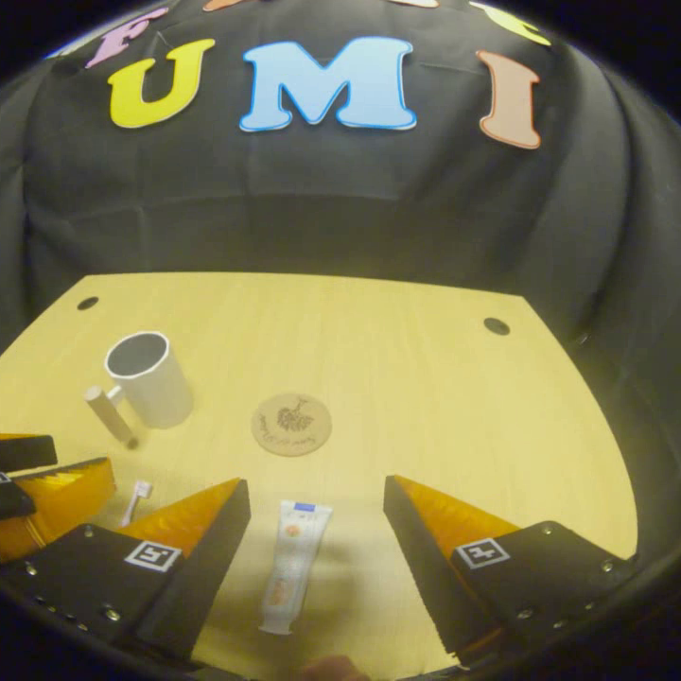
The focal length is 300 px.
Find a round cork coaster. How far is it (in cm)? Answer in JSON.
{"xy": [291, 419], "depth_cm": 34.0}
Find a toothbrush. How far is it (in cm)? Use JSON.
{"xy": [144, 485], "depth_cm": 24.9}
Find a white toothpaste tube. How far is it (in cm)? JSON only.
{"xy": [304, 516], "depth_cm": 20.9}
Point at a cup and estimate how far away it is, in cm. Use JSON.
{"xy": [140, 360], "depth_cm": 31.2}
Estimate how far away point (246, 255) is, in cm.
67.8
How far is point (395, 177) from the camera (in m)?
0.499
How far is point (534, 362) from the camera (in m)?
0.430
